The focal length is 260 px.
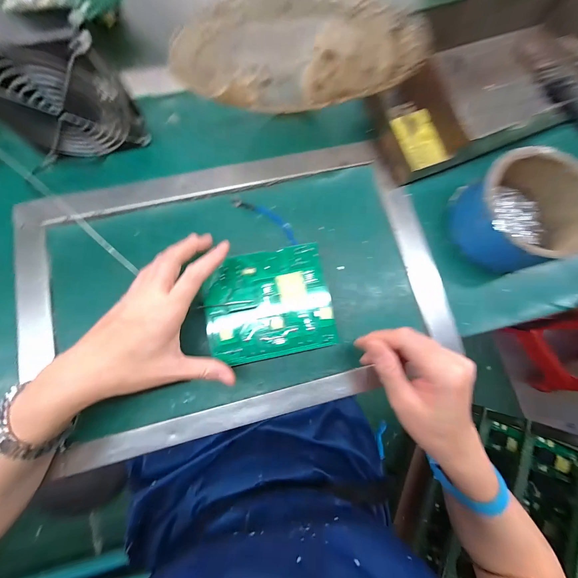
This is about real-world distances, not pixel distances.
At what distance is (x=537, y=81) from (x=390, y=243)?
0.843 feet

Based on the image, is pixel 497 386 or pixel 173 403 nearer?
pixel 173 403

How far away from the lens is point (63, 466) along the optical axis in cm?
24.8

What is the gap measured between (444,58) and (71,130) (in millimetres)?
458

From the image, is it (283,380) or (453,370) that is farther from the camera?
(283,380)

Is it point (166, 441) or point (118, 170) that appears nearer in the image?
point (166, 441)

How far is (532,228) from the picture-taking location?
318mm

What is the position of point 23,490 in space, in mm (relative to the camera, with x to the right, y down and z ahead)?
(-226, 171, 217)

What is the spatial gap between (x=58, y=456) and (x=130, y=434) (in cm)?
6.7

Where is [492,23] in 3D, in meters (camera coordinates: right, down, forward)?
(0.316, -0.413, 0.398)

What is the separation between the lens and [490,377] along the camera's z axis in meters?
1.096

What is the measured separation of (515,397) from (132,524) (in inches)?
52.82

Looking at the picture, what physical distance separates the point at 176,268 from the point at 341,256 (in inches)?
7.22

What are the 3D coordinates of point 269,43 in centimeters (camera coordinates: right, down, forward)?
(-2.1, -26.9, 28.0)

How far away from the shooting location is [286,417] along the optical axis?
1.251 ft

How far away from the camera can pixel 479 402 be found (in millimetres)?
1144

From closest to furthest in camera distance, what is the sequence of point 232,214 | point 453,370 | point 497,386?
point 453,370, point 232,214, point 497,386

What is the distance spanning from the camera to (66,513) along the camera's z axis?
1.179m

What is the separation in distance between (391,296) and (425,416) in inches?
5.34

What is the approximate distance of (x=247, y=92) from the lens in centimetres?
29.7

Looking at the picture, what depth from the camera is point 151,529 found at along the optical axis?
0.357 meters

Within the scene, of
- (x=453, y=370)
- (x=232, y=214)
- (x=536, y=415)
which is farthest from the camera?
(x=536, y=415)

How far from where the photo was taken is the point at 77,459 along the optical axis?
0.250 m
